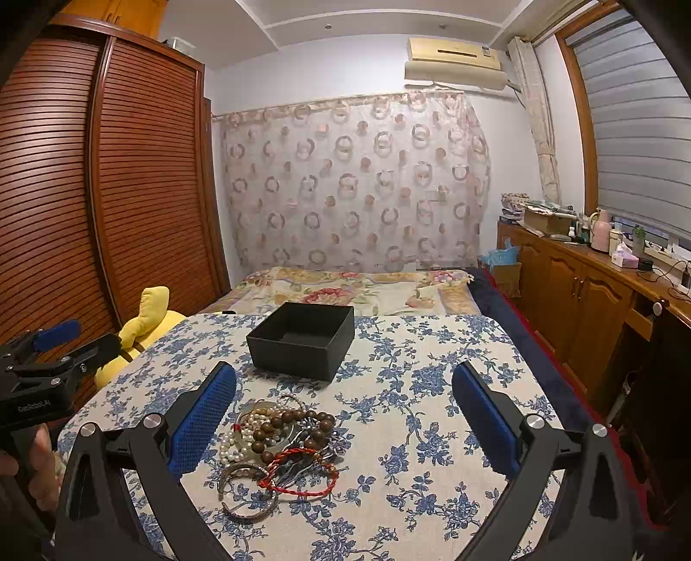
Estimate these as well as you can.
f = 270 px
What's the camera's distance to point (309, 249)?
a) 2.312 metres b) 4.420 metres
a)
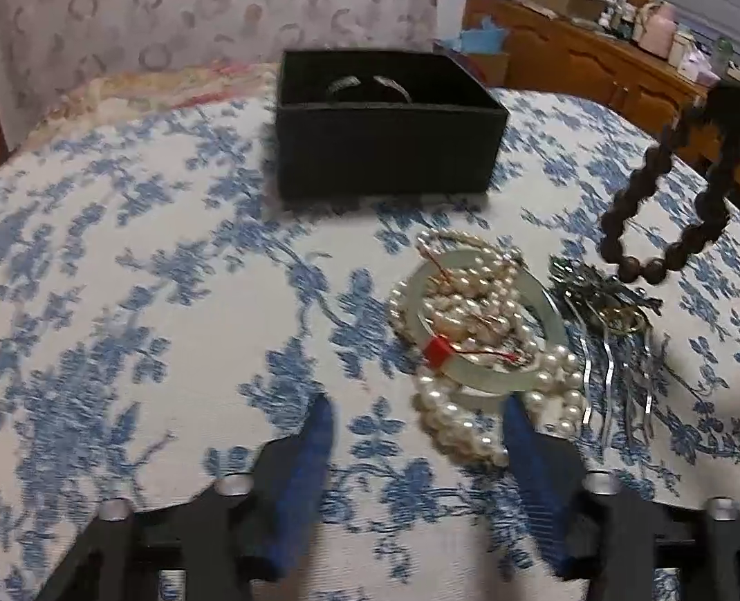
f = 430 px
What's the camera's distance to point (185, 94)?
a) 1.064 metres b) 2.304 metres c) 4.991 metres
a)
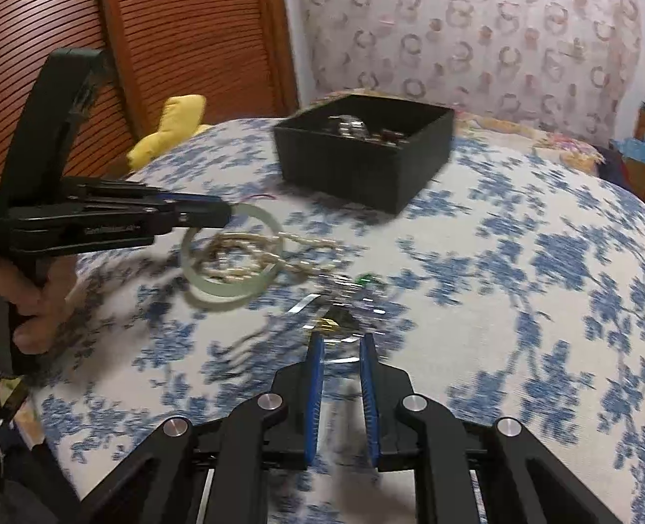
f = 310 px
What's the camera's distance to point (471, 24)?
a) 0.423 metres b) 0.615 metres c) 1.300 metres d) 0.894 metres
c)
